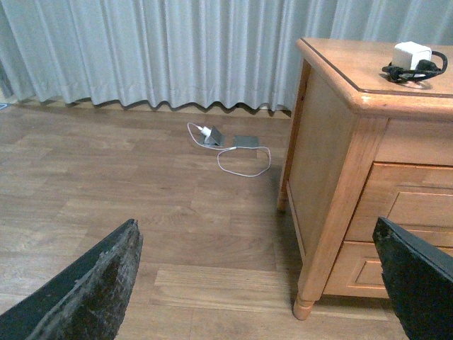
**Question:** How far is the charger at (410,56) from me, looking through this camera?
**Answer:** 35.8 centimetres

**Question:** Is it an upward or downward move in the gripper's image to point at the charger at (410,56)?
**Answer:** Up

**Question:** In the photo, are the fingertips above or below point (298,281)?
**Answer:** Above

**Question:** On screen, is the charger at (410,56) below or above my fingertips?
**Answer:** Above

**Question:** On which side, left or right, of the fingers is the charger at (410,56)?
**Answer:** Right

